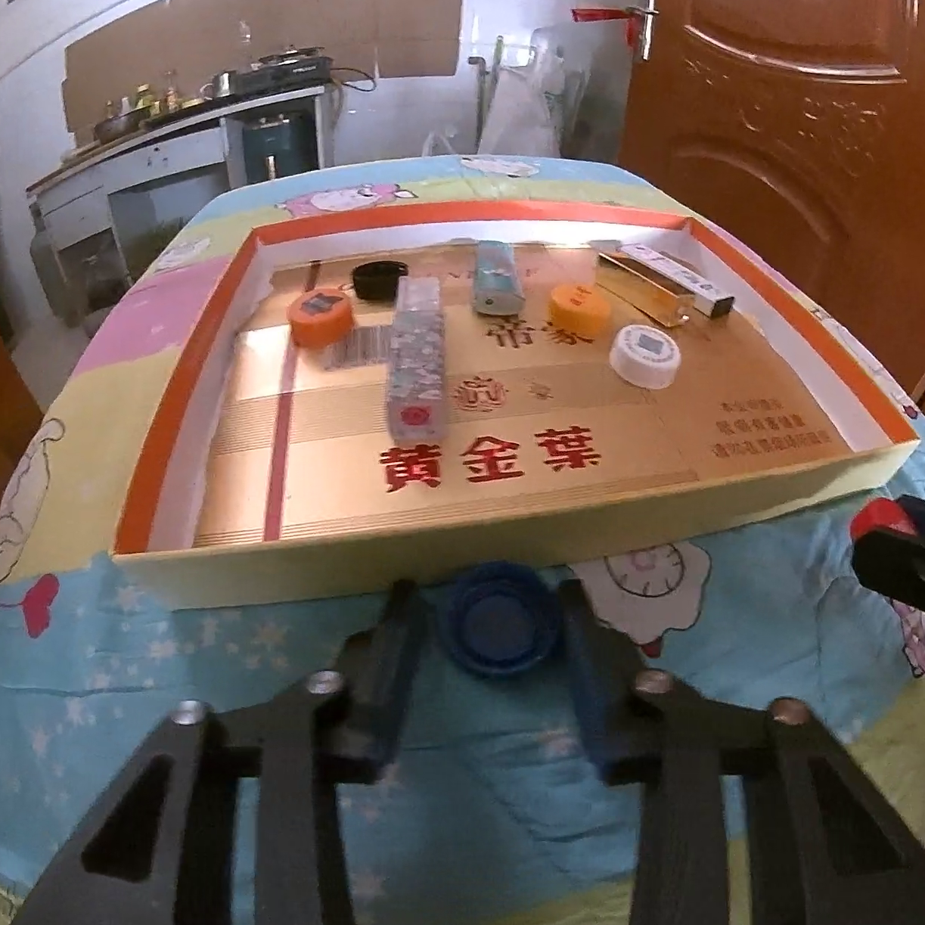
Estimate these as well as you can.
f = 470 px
Suppose you trimmed away the left half of the picture. Would most of the red cap at pixel (878, 512) remain? Yes.
Cutting a taut straight cable from the camera to each object, which object, the teal lighter or the red cap at pixel (878, 512), gets the shorter cable? The red cap.
If the camera faces along -z, as in OpenGL, which would have the larger z coordinate, the blue bottle cap at pixel (500, 625) or the black cap at pixel (378, 279)? The blue bottle cap.
Gust hitting the gold box at pixel (643, 295) on its outward-facing side: would it move right or left in the photo? Left.
Which side edge of the image is the teal lighter not nearer to than the white cap at pixel (646, 353), left or right? Right.
If a flash went off at the camera, which object would its light reach last, the white cap at pixel (646, 353) or the blue bottle cap at pixel (500, 625)? The white cap.
